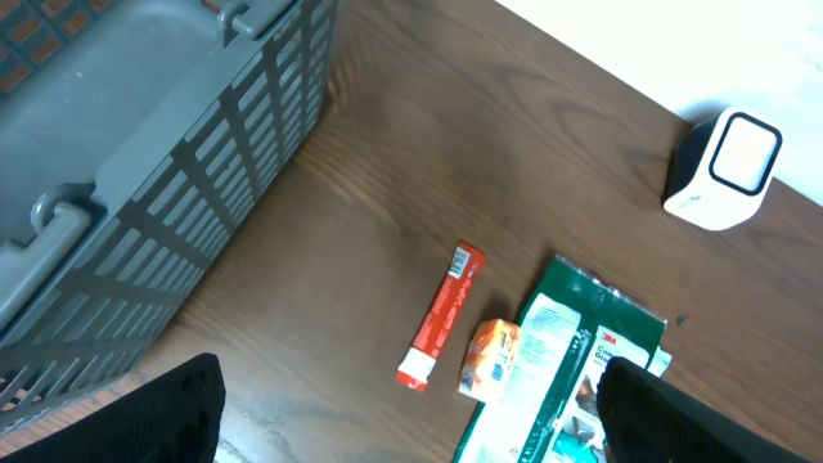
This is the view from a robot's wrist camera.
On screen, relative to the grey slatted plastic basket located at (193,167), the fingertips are lower.
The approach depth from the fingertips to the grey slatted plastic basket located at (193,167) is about 6 inches.
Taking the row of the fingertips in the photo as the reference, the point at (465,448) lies below it.
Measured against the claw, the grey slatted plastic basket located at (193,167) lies left.
